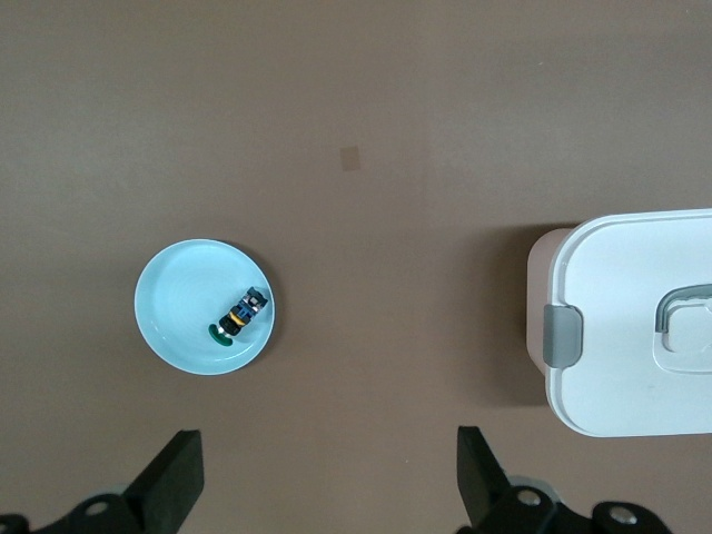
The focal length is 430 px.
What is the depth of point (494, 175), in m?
0.56
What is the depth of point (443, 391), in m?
0.61
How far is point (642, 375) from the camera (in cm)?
43.7
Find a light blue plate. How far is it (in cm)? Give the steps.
Pixel: (196, 278)
Edges: (135, 307), (274, 307)
Apparent size = 274 - 135 = 139 px
Physical size ~ 18.6 cm
Distance = focal length * physical size / apparent size = 430 * 18.6 / 139 = 57.5 cm
